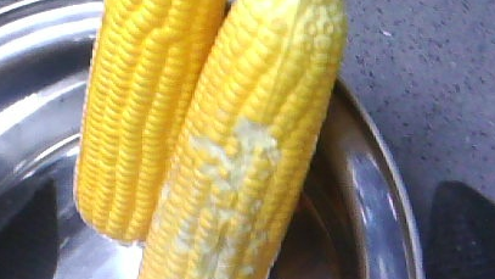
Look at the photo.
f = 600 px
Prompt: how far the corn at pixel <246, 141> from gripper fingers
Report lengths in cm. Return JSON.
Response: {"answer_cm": 7.8}

